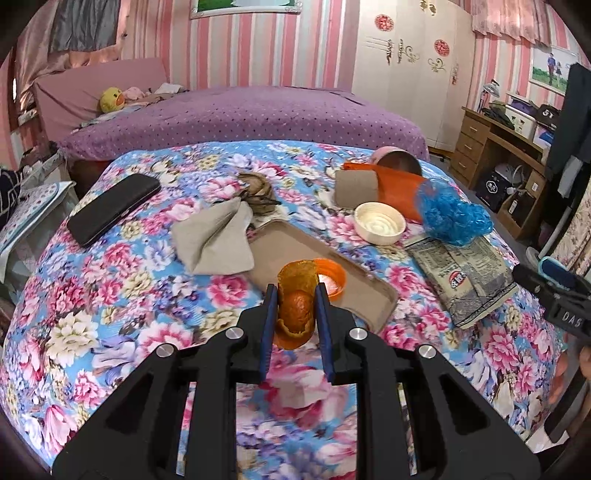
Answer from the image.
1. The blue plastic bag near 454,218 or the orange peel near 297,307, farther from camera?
The more distant is the blue plastic bag.
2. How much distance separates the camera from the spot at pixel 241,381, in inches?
Maybe 2.5 in.
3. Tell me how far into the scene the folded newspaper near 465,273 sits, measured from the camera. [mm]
Roughly 175 mm from the viewpoint.
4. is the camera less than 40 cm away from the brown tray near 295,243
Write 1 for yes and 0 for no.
1
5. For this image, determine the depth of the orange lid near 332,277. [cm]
About 18.8 cm from the camera.
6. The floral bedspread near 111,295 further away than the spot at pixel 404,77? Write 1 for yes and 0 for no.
0
